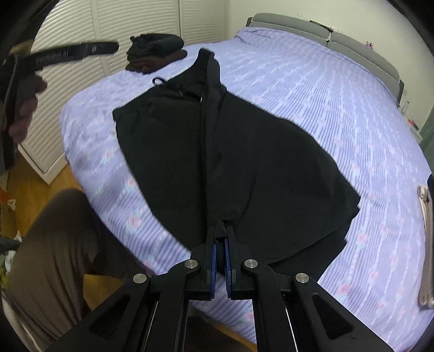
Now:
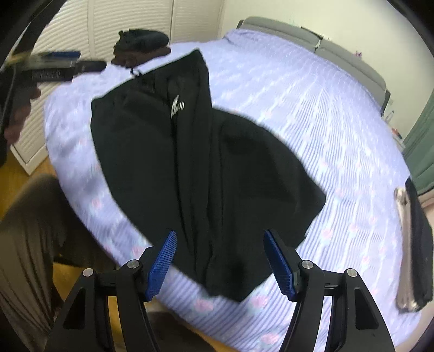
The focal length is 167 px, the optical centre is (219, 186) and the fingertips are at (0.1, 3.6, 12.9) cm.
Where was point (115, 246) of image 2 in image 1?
[158, 264]
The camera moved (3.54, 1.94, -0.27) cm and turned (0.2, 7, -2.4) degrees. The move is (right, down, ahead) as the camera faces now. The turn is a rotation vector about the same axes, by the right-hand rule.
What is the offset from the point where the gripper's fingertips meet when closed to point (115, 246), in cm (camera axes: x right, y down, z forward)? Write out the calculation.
In image 1: (158, 264)
Lens distortion: too large to triangulate
Depth by eye ~ 19.5 cm
Right of the camera ~ -14.8 cm
Down from the camera ~ 8.6 cm
Offset = (right, down, depth) - fingertips = (-14.8, 8.6, 19.5) - (0.1, 3.6, 12.9) = (-14.9, 5.0, 6.6) cm
Would the fingertips close on that exact spot? no
